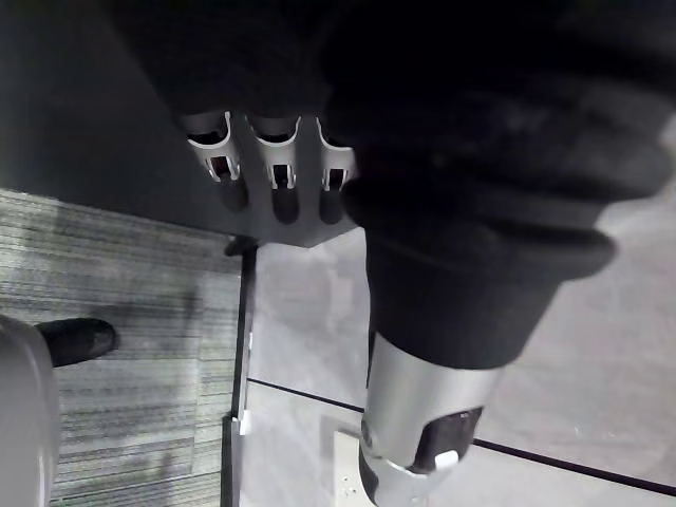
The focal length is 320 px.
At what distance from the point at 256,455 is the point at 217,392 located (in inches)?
5.63

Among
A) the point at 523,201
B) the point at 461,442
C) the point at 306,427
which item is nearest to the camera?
the point at 523,201

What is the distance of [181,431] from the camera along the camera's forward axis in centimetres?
58.7

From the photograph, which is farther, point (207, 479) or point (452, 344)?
point (207, 479)

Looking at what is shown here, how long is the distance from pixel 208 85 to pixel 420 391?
75mm

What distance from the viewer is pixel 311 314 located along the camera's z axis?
0.503 m

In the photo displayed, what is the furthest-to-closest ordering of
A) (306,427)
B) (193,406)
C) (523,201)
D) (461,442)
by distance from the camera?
(193,406) → (306,427) → (461,442) → (523,201)

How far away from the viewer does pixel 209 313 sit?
63.5 centimetres

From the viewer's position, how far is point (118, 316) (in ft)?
1.785

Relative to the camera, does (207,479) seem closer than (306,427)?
No

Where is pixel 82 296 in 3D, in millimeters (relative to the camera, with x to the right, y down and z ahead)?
(-429, 56, 516)

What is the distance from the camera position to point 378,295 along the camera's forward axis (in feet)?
0.222

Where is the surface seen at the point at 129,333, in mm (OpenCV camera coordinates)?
(-377, 124, 552)

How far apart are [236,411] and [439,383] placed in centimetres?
68.3

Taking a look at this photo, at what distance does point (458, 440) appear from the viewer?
0.296 ft

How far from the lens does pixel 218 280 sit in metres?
0.652

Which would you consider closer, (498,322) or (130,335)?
(498,322)

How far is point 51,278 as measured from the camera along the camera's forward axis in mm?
495

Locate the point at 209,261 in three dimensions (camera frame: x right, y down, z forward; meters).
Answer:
(-0.279, -0.001, 0.646)

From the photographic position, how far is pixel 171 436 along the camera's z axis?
1.893ft

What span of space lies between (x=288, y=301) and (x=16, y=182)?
40.8 cm

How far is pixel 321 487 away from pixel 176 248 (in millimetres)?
477
